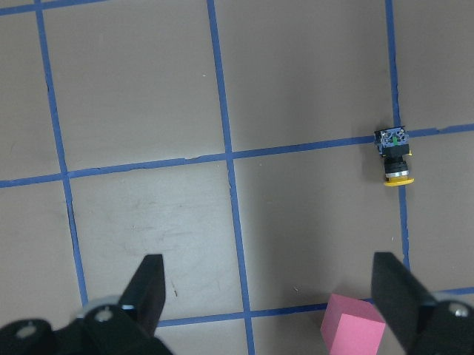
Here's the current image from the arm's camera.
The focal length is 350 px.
Question: Up-down offset from the TCP line to the pink cube, per the wrist camera (cm)? Leave out the unit. Count down as positive.
Answer: 21.2

Question: How far is the pink cube in front of your fingers, counting only the direction they point (cm)? Leave out the unit.
Answer: 25.2

Question: Left/right offset of the pink cube with respect to the end effector (cm)? Leave out the unit. Positive means left.
Answer: -12.5

